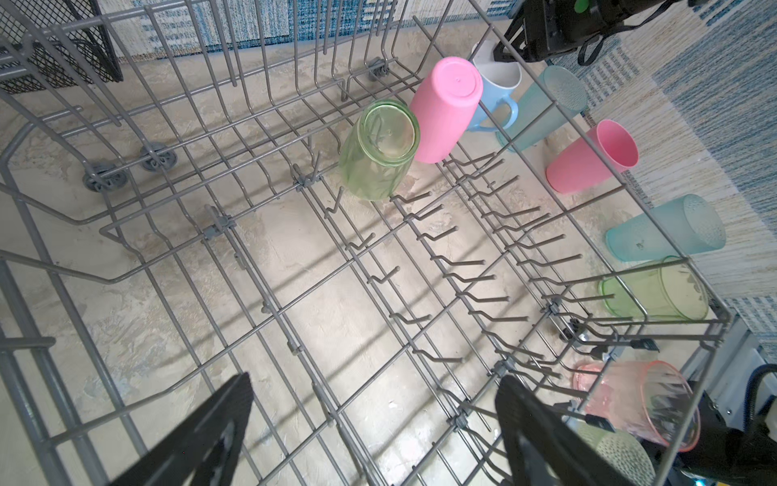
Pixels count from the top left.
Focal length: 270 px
Horizontal move in the image needed to bring the light-blue mug to the dish rack at (349,69): left.
toward the light-blue mug, the camera-relative depth direction for the cup: farther
depth from camera, the cup vs the dish rack at (349,69): closer
